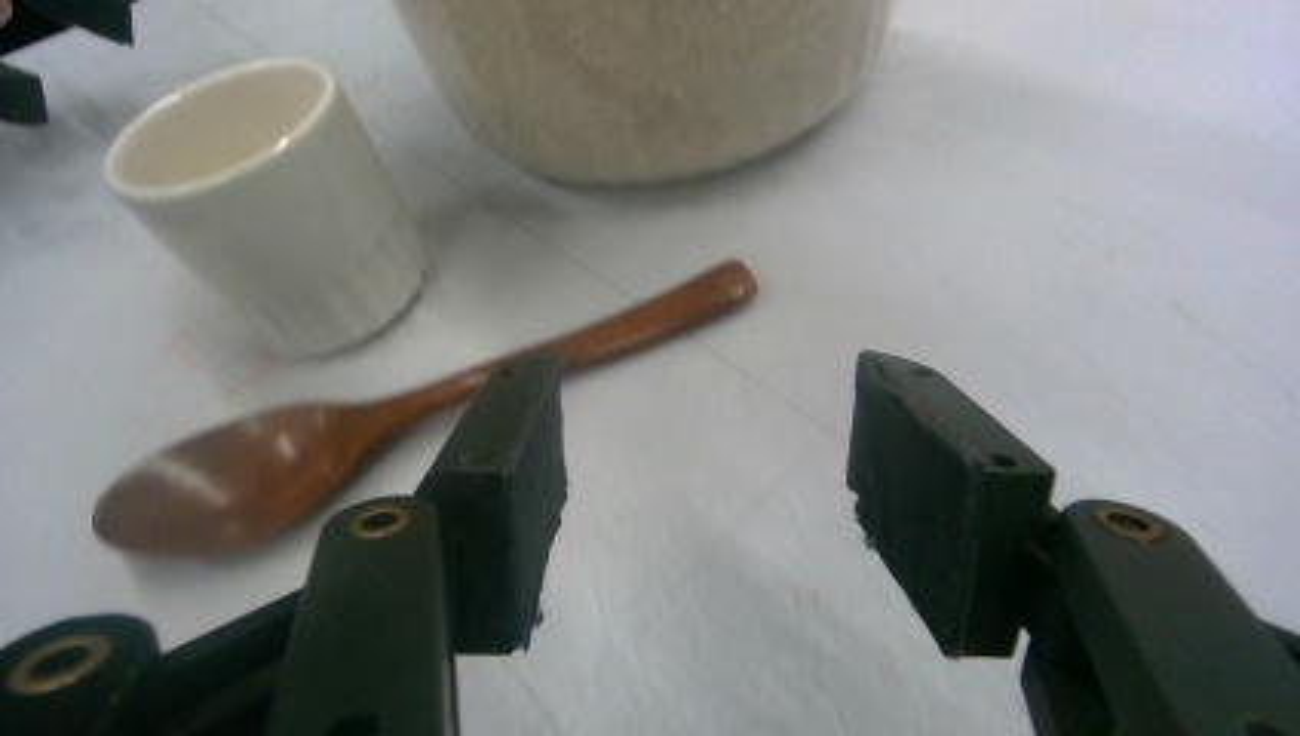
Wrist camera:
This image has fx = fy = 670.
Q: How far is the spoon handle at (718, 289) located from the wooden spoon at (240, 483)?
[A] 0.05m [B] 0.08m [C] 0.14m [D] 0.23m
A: C
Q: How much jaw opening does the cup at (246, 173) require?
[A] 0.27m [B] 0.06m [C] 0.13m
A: B
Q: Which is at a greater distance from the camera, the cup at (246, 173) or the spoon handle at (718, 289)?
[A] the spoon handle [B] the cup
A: A
